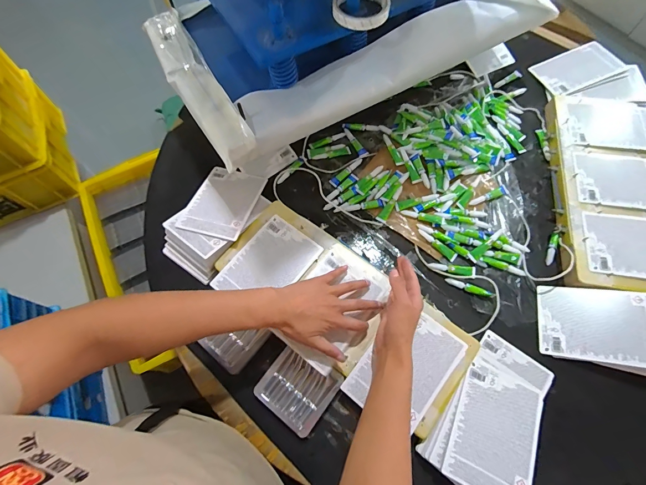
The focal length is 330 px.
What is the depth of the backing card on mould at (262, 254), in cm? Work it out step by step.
Edge pixels: (281, 218), (215, 289)
True size ≈ 16.8 cm
Apparent size = √((281 − 215)² + (289 − 218)²) = 97 px
Distance = focal length × true size ÷ apparent size = 330 × 16.8 ÷ 97 = 57.2 cm
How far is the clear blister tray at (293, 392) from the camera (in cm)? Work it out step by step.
Edge pixels: (336, 371), (294, 432)
True size ≈ 11.5 cm
Apparent size = √((336 − 294)² + (432 − 371)²) = 74 px
Distance = focal length × true size ÷ apparent size = 330 × 11.5 ÷ 74 = 51.3 cm
